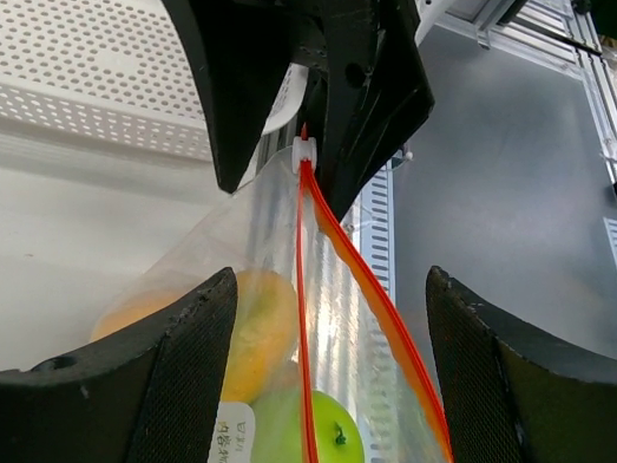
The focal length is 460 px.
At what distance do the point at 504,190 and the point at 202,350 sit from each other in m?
0.55

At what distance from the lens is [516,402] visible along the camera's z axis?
0.08 meters

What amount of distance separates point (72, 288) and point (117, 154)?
13.1cm

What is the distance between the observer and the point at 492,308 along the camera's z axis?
109 mm

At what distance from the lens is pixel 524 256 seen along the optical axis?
544mm

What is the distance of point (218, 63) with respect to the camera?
19.7 centimetres

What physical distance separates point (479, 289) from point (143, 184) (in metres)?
0.36

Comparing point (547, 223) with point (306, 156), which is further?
point (547, 223)

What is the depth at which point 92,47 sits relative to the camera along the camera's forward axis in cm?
47.2

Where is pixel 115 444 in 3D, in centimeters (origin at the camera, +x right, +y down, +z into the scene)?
(-2.9, 3.2, 7.0)

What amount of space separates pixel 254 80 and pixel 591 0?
127.3cm

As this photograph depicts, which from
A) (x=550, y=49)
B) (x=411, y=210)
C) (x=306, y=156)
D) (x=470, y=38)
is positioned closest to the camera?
(x=306, y=156)

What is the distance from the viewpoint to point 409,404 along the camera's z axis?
41.6 cm

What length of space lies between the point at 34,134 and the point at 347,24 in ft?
1.21

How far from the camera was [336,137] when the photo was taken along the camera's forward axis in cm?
18.4

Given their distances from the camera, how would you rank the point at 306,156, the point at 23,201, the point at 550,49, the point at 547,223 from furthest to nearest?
the point at 550,49
the point at 547,223
the point at 23,201
the point at 306,156

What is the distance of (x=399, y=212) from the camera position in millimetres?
512

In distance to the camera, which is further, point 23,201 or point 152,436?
point 23,201

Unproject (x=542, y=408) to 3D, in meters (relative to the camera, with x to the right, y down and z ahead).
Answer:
(0.035, 0.026, 0.067)

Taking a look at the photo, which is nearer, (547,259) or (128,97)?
(128,97)

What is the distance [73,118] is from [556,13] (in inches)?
34.11

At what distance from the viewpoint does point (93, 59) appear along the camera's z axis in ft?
1.54

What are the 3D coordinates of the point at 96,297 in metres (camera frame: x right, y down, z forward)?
(-0.169, 0.052, 0.378)
